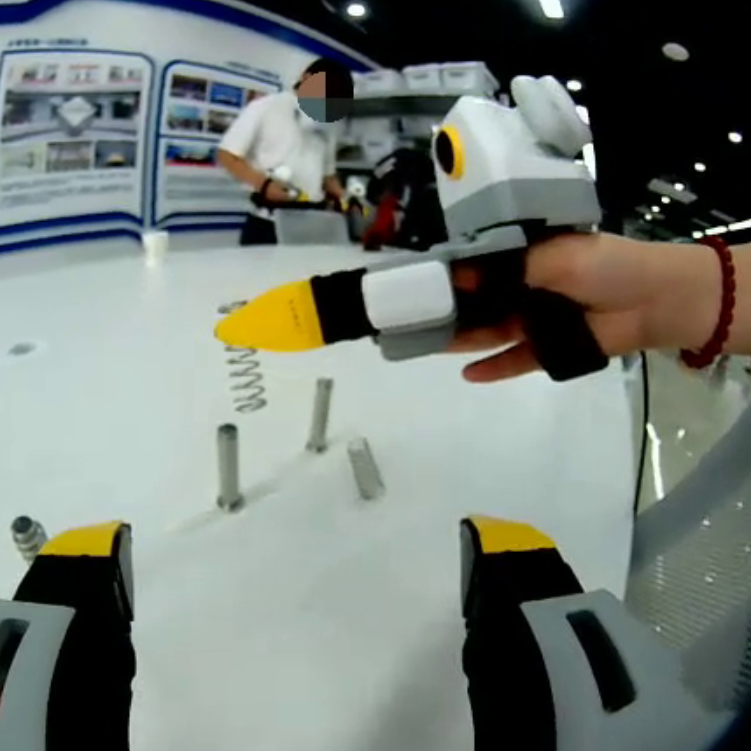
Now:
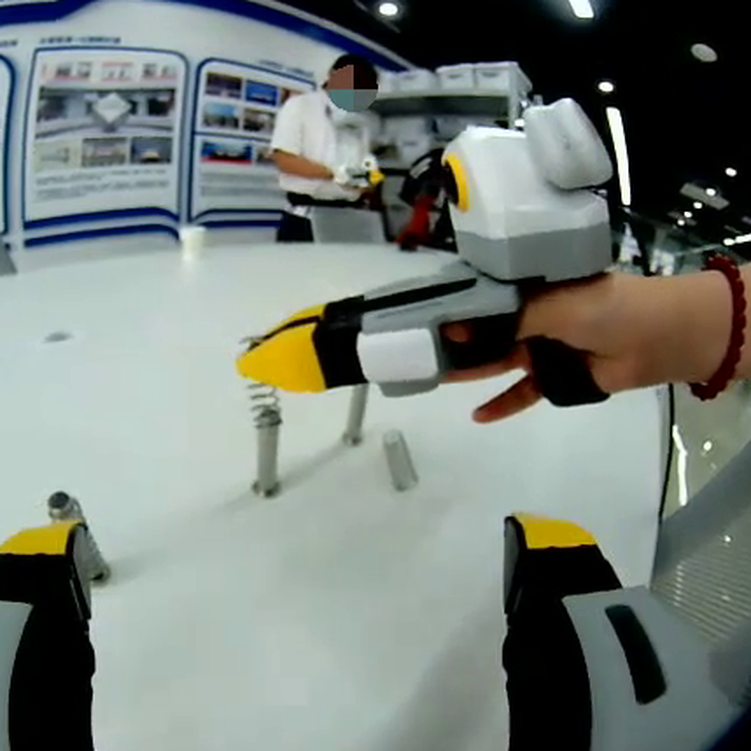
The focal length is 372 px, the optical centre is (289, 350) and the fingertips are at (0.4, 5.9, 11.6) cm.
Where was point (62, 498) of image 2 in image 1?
[25, 522]
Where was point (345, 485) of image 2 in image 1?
[310, 496]
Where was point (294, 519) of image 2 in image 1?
[260, 533]
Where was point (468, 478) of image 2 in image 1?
[435, 483]
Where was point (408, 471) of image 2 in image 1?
[374, 479]
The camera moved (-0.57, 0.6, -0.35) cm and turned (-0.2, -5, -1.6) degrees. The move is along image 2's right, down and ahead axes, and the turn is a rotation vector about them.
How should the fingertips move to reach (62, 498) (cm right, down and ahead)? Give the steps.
In image 1: (25, 522)
Lens distortion: too large to triangulate
Depth: about 12.7 cm
Right of the camera: about -9.6 cm
Down from the camera: about 6.3 cm
Offset = (right, down, depth) - fingertips = (-9.6, 6.3, 12.7) - (0.4, 5.9, 11.6) = (-10.0, 0.4, 1.1) cm
Between the fingers? no
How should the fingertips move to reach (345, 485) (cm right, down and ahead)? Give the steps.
In image 1: (310, 496)
Lens distortion: small
Without the rotation = (310, 496) rotated by (0.2, 5, 1.6) degrees = (339, 497)
Parallax in y = 497 - 485 = 12 px
Pixels from centre = 497 - 350 = 147 px
Depth = (focal length * move down - pixels from centre * move ahead) / parallax = (372 * 0.6 - 147 * (-0.35)) / 12 = (223.2 - (-51.45)) / 12 = 274.65 / 12 = 22.9 cm
Right of the camera: about 3.6 cm
Down from the camera: about 8.8 cm
Offset = (right, down, depth) - fingertips = (3.6, 8.8, 22.9) - (0.4, 5.9, 11.6) = (3.2, 2.9, 11.3) cm
Between the fingers? no
